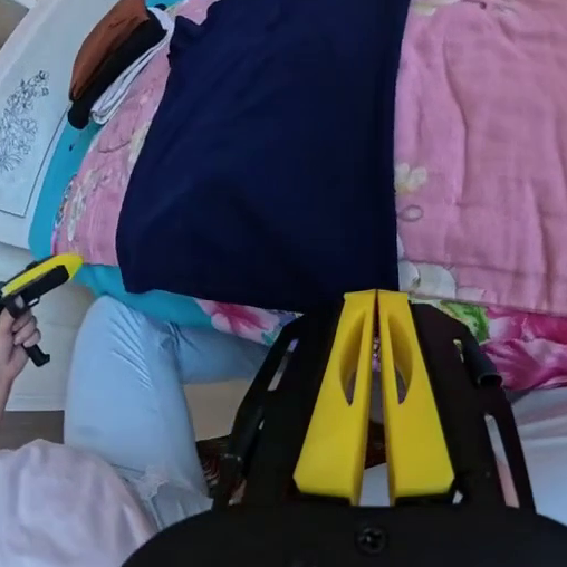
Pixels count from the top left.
From where the picture was taken, the point at column 157, row 227 is about 38.3 cm away.
The point at column 513, row 114 is at a depth of 16.5 cm.
Measured from the camera, the closer of the point at column 233, row 160 and the point at column 172, row 51 is the point at column 233, row 160.
From the lens, the point at column 469, row 146 is about 18.5 cm away.
